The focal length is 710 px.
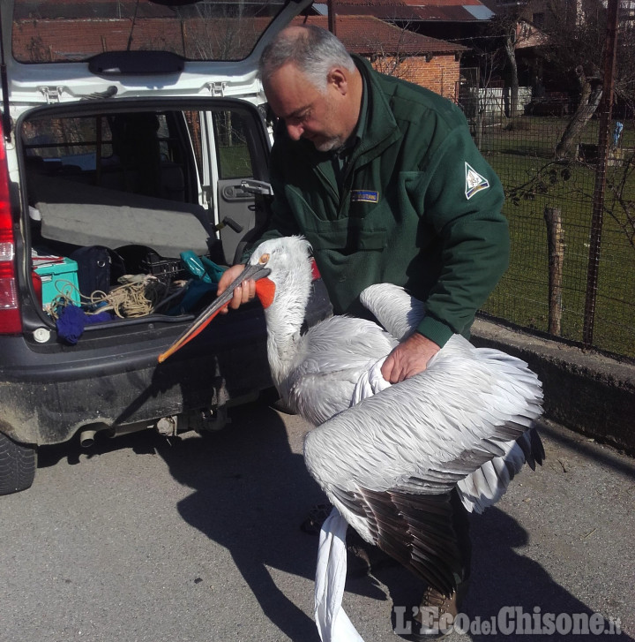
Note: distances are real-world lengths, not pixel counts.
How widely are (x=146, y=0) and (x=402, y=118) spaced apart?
2.18 metres

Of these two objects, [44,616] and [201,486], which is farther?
[201,486]

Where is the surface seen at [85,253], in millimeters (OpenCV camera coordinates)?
(-1523, -441, 4703)

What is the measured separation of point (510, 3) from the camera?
1091 inches

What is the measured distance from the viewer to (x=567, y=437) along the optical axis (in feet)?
15.0

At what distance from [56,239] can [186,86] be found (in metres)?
1.48

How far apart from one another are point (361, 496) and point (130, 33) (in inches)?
125

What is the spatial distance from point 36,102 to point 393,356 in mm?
2407

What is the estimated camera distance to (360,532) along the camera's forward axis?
2744 millimetres

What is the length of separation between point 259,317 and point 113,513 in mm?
1383

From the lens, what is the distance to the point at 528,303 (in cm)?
644

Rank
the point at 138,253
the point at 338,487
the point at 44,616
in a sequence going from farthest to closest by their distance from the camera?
1. the point at 138,253
2. the point at 44,616
3. the point at 338,487

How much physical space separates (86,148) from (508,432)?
499 cm

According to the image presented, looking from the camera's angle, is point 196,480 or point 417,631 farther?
point 196,480

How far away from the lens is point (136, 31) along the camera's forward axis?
4.35 m

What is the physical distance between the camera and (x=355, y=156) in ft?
9.84

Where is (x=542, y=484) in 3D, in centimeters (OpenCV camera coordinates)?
(129, 94, 410)

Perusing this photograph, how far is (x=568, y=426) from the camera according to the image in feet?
15.4

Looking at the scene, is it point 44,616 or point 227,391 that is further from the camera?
point 227,391

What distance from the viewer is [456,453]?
2.80 m

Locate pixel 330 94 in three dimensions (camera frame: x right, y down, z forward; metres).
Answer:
(0.05, -0.90, 2.83)

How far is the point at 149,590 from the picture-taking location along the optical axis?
3.38 metres

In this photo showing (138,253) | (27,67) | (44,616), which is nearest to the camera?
(44,616)
